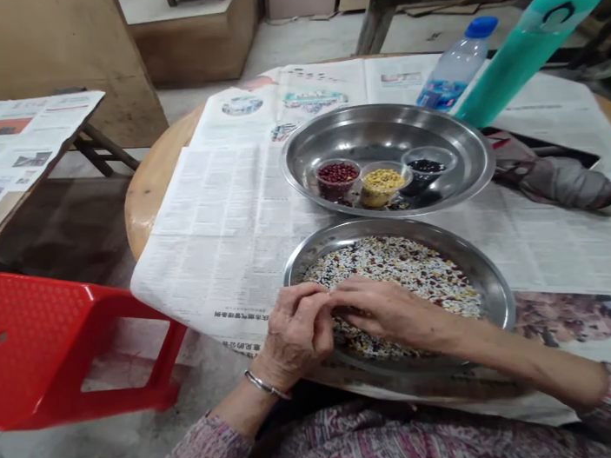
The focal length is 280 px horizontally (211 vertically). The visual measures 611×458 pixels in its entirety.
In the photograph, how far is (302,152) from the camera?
46.4cm

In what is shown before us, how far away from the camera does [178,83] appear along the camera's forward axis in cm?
160.4

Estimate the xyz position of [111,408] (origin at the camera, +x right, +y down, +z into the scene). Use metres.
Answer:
(-0.385, 0.482, 0.470)

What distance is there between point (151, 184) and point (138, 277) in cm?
24.8

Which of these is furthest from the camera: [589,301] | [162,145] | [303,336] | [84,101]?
[84,101]

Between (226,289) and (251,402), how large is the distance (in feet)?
0.562

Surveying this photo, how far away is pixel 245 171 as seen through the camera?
505mm

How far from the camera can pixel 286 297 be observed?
296 mm

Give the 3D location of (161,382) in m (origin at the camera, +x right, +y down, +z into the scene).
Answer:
(-0.371, 0.530, 0.639)

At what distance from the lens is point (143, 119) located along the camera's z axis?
3.956ft

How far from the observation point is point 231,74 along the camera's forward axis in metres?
1.685

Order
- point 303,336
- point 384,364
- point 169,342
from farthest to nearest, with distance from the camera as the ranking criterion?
1. point 169,342
2. point 384,364
3. point 303,336

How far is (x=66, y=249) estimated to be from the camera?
1005 mm

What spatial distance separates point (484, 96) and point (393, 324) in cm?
48.7

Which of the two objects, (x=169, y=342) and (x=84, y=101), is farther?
(x=84, y=101)

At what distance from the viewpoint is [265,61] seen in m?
1.817

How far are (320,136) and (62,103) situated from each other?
0.906 metres

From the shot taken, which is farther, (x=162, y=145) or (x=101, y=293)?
(x=162, y=145)

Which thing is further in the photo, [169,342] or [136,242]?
[169,342]

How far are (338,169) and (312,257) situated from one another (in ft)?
0.565

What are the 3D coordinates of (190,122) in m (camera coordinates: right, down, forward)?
(-0.262, -0.324, 0.607)

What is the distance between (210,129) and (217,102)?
4.80 inches

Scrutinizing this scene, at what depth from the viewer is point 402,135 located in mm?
455
